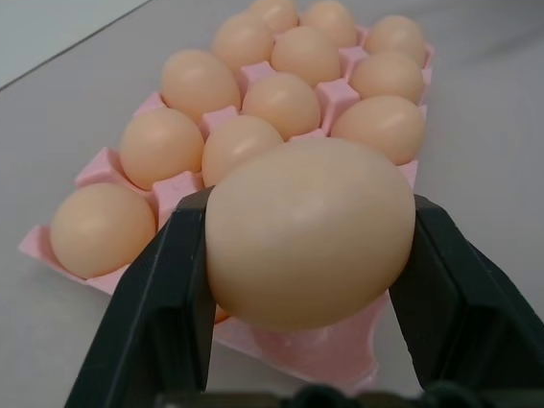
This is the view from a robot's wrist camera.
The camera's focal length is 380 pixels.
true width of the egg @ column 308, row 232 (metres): 0.040
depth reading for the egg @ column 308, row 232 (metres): 0.068
